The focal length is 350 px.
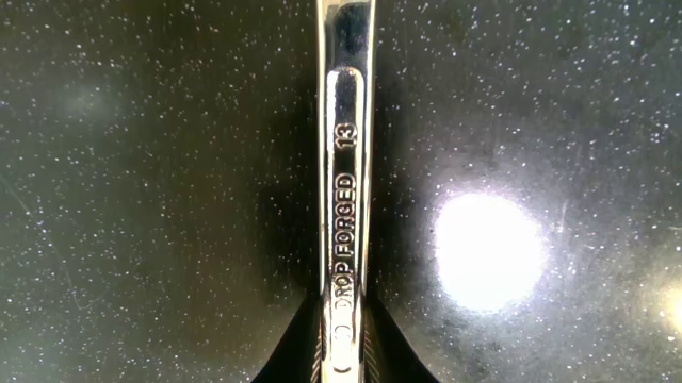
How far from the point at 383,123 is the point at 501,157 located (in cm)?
3.1

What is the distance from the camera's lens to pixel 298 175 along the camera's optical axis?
0.297 feet

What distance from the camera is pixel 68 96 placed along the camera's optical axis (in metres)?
0.089

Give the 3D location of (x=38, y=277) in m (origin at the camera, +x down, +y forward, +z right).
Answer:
(0.025, 0.102, -0.088)

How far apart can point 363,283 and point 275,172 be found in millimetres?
38

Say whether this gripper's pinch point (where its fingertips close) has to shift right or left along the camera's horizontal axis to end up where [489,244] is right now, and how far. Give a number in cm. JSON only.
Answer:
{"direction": "right", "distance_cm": 4.2}

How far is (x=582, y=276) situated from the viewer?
0.095m

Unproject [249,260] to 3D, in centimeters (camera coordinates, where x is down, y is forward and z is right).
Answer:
(1.9, 9.7, -2.4)

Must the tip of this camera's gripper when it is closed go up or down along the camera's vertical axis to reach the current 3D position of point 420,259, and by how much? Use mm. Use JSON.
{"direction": "up", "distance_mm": 17}

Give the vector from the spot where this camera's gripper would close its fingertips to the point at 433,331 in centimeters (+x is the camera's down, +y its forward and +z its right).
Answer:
(0.5, 0.4, 2.9)

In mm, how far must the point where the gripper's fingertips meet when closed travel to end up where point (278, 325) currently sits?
18

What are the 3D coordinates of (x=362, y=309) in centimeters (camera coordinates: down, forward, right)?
(3.1, 9.3, 0.8)

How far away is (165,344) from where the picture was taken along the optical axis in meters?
0.106

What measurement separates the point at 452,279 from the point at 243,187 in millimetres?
63

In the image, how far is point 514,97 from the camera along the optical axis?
84 millimetres

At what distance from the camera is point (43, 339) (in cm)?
10.7

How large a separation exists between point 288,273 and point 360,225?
0.026 meters

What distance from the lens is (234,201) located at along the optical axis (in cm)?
9.3

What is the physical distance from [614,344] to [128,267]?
143 millimetres

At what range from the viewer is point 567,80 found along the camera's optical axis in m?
0.083

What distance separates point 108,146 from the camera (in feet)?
0.299

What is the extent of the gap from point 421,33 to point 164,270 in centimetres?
9.4
